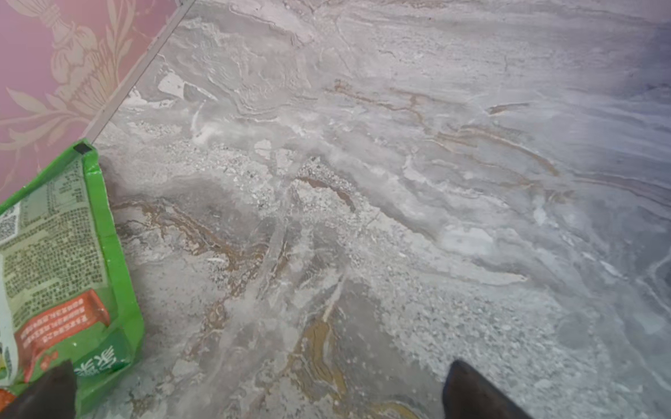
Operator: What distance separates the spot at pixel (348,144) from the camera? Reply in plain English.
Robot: That's 237mm.
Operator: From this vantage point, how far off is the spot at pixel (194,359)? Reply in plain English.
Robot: 169mm, roughly.
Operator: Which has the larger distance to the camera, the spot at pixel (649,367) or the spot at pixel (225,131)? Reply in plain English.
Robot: The spot at pixel (225,131) is the farther one.
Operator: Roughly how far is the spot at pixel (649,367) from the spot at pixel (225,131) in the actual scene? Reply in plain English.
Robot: ~226mm
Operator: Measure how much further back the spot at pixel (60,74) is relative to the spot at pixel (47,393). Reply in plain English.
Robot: 211mm more distance.
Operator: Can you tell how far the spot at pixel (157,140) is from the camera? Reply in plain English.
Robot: The camera is 247mm from the spot at pixel (157,140).
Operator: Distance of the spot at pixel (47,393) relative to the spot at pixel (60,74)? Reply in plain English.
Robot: I'd say 316mm.
